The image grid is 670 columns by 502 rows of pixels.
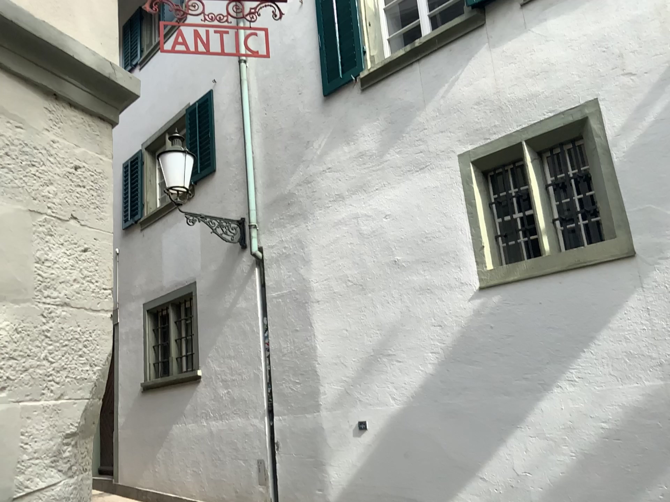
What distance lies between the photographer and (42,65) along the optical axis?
6.16 feet

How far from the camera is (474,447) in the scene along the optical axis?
4816mm

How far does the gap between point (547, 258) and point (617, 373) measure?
3.38 ft

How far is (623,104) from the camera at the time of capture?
14.2ft

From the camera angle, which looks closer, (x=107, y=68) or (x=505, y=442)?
(x=107, y=68)

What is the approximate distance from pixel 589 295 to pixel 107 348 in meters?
3.67

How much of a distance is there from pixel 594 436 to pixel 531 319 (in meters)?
0.99

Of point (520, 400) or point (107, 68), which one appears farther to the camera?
point (520, 400)

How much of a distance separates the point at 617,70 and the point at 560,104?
0.49 metres

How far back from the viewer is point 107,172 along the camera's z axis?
2092 millimetres

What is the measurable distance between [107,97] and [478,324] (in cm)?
377

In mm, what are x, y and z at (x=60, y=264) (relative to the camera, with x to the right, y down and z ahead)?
(-875, 42, 1816)

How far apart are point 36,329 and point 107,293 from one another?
29cm

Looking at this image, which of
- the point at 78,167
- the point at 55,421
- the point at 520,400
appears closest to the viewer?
the point at 55,421

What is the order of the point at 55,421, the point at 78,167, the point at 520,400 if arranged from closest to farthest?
the point at 55,421, the point at 78,167, the point at 520,400

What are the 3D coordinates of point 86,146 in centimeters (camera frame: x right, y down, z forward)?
(-88, -38, 203)

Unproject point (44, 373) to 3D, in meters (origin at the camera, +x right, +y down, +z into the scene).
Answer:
(-0.86, 0.37, 1.70)

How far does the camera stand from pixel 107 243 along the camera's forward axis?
2.01m

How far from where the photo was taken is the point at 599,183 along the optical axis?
4.40 metres

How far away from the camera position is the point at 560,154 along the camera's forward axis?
4660 millimetres

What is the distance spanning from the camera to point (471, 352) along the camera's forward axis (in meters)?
4.96

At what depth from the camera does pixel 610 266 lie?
425 cm
